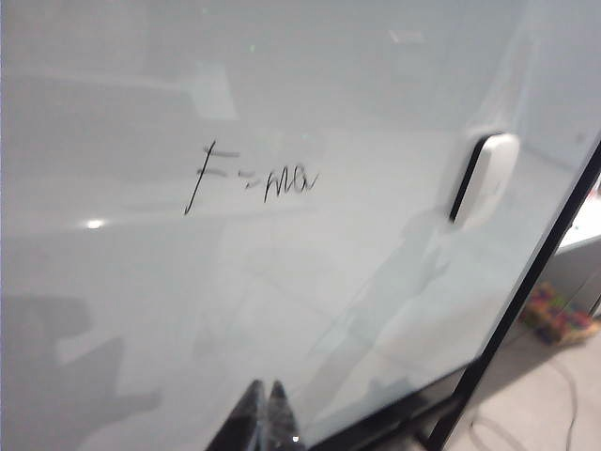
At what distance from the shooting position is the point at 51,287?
0.919ft

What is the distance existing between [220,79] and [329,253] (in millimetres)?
209

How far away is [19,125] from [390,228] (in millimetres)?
354

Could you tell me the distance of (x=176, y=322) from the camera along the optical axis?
0.355m

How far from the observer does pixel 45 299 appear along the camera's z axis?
282 mm

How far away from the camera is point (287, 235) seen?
0.387 metres

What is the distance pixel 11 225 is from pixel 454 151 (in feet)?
1.376

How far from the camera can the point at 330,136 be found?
0.364 meters

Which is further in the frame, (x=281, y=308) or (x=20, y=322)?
(x=281, y=308)

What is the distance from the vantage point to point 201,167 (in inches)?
12.06

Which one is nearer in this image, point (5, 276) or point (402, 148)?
point (5, 276)

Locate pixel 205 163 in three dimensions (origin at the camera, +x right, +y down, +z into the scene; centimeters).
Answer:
(-7.4, -4.6, 30.6)

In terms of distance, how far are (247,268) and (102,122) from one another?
17.0 centimetres

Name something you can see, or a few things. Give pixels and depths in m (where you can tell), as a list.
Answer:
- eraser (487, 178)
- writing (252, 178): 0.336 m

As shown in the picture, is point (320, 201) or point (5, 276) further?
point (320, 201)

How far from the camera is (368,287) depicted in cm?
50.5

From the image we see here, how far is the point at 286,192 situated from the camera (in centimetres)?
36.3

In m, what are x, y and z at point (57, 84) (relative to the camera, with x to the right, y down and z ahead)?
(-0.138, -0.078, 0.235)
